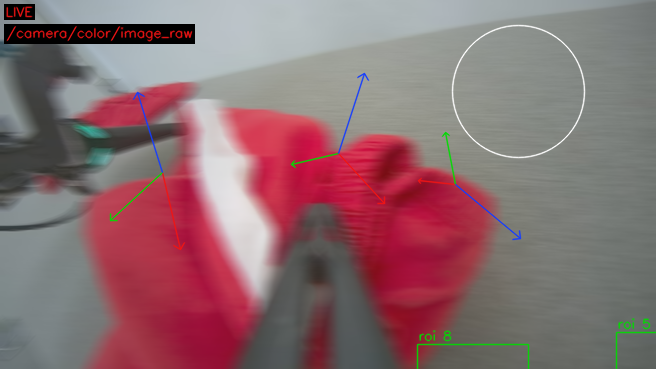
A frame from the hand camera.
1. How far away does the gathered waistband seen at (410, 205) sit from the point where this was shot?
Depth: 10.3 cm.
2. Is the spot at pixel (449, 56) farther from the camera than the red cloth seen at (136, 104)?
No
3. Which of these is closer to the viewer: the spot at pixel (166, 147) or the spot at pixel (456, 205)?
Looks like the spot at pixel (456, 205).
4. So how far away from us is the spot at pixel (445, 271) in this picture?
9.3 cm or so.
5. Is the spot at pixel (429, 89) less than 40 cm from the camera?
Yes
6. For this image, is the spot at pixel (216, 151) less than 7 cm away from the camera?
No
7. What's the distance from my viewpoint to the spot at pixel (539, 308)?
Estimated at 9.4 cm.
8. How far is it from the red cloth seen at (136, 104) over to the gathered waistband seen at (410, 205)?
Around 46.3 cm, point to point.
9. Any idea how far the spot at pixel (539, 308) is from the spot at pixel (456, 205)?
About 5.1 cm apart.
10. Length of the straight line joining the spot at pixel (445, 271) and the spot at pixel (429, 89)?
Roughly 15.3 cm in a straight line.
